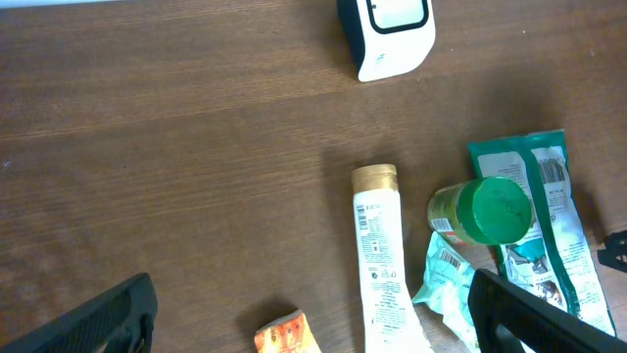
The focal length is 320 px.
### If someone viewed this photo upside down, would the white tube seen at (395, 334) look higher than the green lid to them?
yes

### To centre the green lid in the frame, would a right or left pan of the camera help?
right

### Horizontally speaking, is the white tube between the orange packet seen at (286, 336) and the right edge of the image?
yes

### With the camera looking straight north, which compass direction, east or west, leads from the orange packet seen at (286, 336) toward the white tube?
east

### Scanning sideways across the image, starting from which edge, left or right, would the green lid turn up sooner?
right

